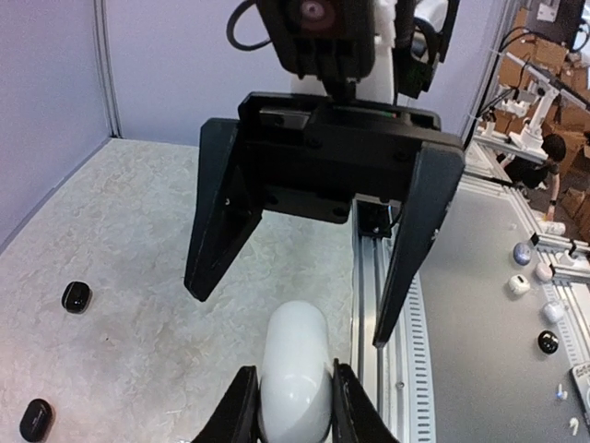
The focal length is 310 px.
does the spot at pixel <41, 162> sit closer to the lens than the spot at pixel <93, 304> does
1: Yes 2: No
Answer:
2: No
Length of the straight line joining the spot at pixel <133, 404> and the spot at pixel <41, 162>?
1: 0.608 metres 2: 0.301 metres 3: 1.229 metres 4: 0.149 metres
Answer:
1: 0.608 metres
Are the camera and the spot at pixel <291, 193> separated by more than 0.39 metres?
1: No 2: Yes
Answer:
1: No
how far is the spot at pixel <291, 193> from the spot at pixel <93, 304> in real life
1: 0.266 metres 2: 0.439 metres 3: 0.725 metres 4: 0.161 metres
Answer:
2: 0.439 metres
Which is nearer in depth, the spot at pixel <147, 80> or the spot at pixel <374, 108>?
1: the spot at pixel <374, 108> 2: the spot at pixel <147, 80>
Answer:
1: the spot at pixel <374, 108>
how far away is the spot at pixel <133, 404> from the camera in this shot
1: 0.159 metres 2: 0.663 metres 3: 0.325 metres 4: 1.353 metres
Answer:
3: 0.325 metres
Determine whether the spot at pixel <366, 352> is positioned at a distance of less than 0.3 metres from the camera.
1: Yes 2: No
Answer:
2: No
